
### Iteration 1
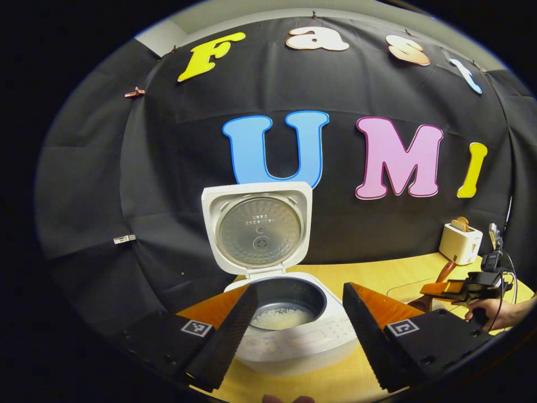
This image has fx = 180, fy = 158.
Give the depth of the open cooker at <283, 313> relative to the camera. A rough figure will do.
About 39 cm.

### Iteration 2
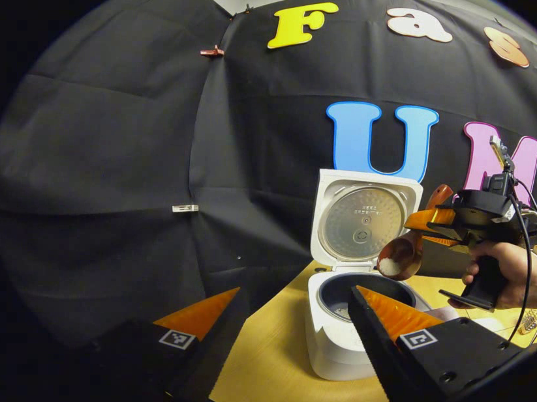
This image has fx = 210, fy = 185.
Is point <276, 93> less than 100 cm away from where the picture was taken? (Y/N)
Y.
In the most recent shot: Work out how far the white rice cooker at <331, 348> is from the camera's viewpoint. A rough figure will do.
About 19 cm.
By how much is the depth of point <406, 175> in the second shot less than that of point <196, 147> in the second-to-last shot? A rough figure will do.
8 cm.
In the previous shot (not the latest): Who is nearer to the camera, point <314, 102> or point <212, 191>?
Point <212, 191>.
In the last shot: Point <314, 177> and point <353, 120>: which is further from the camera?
Point <314, 177>.
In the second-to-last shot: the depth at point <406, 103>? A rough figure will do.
About 38 cm.
